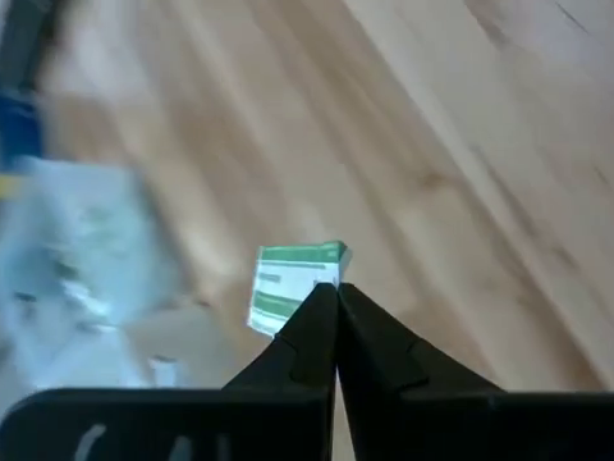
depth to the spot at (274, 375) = 2.4 inches
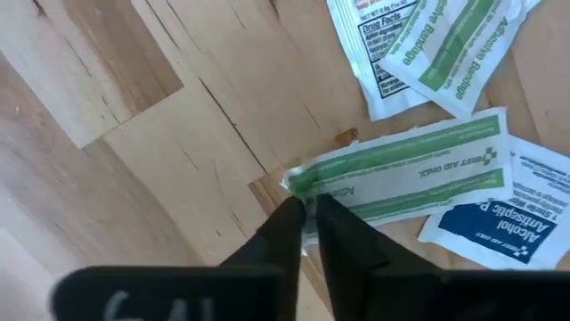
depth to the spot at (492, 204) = 3.9 inches
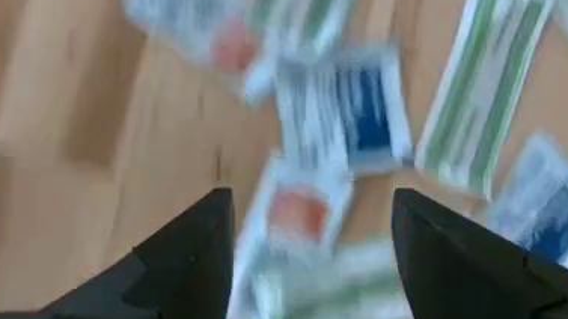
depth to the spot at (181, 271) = 2.7 inches
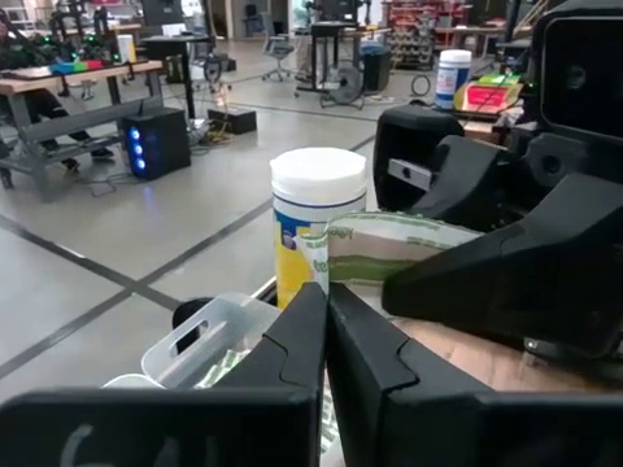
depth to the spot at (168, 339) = 16.3 inches
